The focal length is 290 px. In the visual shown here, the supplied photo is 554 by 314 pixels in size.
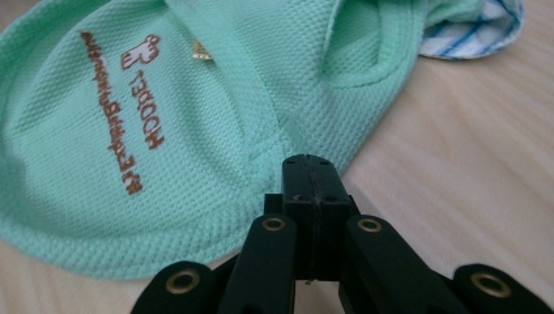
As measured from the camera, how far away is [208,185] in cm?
10.4

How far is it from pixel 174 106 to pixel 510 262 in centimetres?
14.4

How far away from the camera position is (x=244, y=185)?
0.105 meters

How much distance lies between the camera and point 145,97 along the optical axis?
137mm

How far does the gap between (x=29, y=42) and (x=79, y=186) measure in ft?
0.368

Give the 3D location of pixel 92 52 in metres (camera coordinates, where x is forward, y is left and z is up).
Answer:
(0.158, 0.103, 0.058)

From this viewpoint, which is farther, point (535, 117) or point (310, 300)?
point (535, 117)

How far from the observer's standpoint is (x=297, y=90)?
110 millimetres

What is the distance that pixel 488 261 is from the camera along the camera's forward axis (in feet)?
0.324

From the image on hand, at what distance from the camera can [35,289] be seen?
4.36 inches

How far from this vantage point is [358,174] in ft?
0.380

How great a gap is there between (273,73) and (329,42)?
27 millimetres

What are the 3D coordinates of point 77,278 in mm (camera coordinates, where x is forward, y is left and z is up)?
(92, 65, -40)

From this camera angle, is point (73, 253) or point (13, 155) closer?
point (73, 253)

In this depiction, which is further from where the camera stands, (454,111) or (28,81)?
(28,81)

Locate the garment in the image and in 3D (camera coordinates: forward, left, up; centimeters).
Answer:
(131,98), at (13.9, 7.1, 2.8)

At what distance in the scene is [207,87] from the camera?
0.136 metres

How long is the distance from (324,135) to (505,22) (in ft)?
0.360
